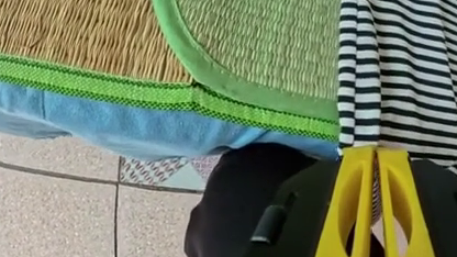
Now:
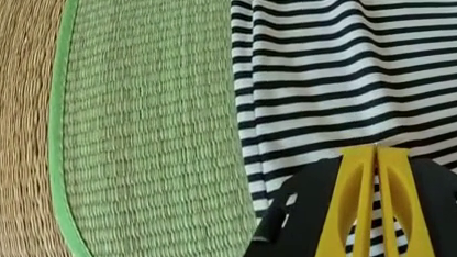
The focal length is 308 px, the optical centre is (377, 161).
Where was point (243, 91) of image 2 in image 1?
out of view
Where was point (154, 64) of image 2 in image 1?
out of view
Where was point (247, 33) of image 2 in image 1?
out of view
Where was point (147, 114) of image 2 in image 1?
out of view
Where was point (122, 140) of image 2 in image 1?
out of view
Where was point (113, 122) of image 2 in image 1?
out of view
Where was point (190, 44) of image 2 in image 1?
out of view
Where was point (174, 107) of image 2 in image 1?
out of view
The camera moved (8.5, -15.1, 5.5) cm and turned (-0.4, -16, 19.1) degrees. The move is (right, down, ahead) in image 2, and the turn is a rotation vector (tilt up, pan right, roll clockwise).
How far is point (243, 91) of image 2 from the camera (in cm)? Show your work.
Match in image 1: out of view, so can't triangulate
Estimated depth: about 21.5 cm
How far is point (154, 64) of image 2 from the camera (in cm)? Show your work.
Match in image 1: out of view, so can't triangulate
Estimated depth: about 20.1 cm
